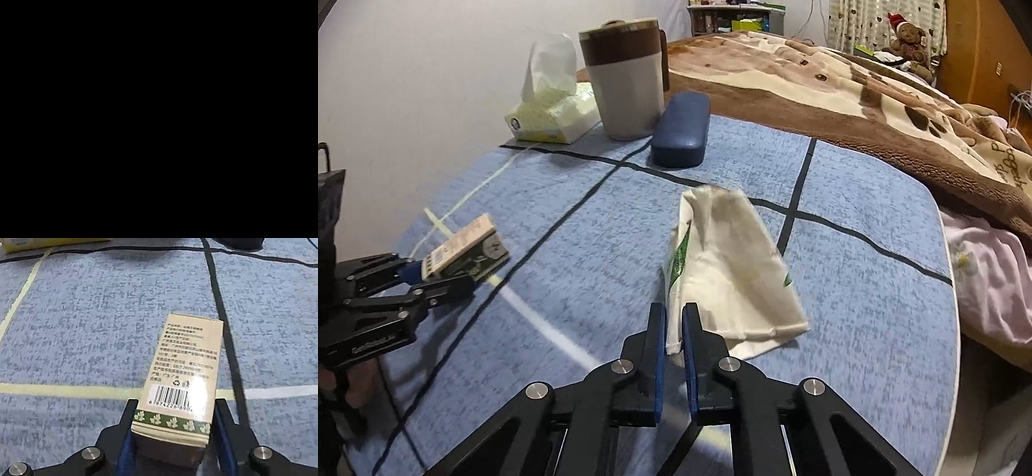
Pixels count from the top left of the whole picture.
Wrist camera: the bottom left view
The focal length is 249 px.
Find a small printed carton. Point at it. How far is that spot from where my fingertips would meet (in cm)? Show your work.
Where the fingertips would meet: pixel (178, 406), depth ≈ 13.1 cm
Small printed carton: pixel (181, 377), depth ≈ 10.5 cm
Ahead = object depth - fingertip depth = 10.5 - 13.1 = -2.6 cm
Right of the fingertips ≈ 0.1 cm
Down from the fingertips ≈ -2.0 cm
Distance = sqrt(ahead^2 + right^2 + down^2) = sqrt((-2.6)^2 + 0.1^2 + (-2.0)^2) = 3.3 cm
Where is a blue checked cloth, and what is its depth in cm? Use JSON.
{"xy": [84, 309], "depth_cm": 17.5}
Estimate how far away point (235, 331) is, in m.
0.174
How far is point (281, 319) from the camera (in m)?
0.186
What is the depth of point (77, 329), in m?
0.163
